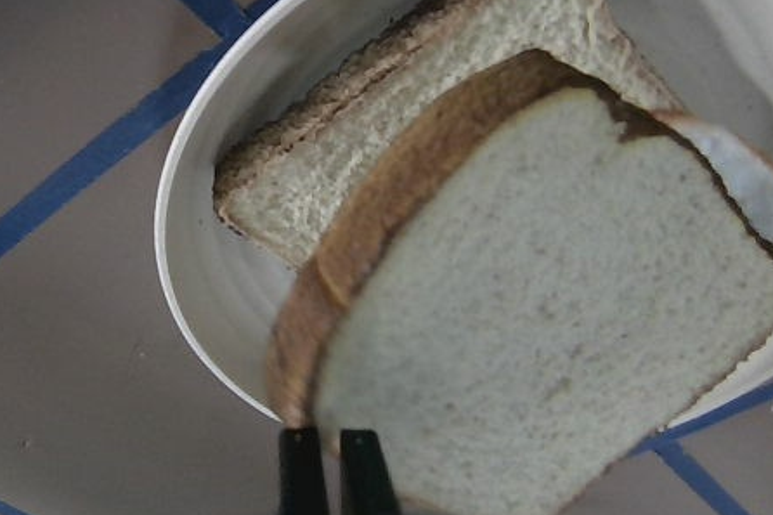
Report the horizontal and vertical correction that brings the gripper in line with the bread @ [541, 274]. Round it.
=> Right: 2 inches, up: 2 inches.
